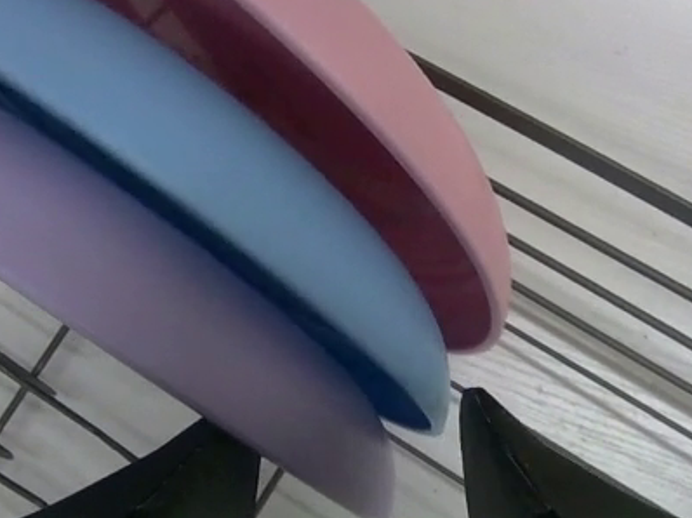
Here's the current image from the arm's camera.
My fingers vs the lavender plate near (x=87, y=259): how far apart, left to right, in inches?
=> 1.5 in left
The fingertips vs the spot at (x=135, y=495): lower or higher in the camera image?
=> higher
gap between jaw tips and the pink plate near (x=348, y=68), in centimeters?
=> 6.9 cm
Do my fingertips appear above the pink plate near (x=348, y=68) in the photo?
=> no
